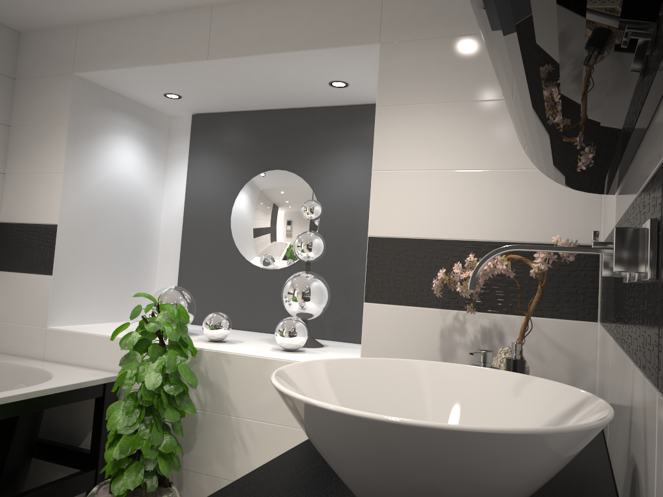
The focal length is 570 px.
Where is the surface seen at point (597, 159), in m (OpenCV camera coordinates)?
(0.51, -0.13, 1.09)

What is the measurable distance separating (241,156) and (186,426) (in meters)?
1.71

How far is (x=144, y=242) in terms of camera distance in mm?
3753

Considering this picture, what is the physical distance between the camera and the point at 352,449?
2.61 ft

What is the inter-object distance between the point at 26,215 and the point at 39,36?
3.42 ft

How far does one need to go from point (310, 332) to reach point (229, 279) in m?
0.65

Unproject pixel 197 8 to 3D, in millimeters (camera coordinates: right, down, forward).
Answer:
(-678, -1119, 2896)

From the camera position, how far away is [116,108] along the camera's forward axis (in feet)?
11.5

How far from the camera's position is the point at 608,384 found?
58.4 inches

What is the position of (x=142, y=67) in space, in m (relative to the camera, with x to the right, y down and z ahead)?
(-0.99, -0.85, 3.01)

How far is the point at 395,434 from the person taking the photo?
0.74 metres

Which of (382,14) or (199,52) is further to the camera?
(199,52)

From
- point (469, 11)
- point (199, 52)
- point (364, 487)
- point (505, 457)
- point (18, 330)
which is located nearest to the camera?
point (505, 457)

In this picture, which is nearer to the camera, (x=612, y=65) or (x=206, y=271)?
(x=612, y=65)

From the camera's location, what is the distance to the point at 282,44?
2677mm

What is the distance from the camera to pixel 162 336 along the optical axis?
101 inches

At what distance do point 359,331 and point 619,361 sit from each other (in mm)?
2120

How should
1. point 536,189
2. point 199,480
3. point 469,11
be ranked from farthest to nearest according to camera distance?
point 199,480
point 469,11
point 536,189

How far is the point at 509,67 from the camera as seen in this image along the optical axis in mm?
807

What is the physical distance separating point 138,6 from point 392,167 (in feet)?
5.27

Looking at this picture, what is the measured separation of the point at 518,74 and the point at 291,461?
87 cm

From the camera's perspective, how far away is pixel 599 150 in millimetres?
1019

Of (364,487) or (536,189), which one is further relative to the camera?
(536,189)
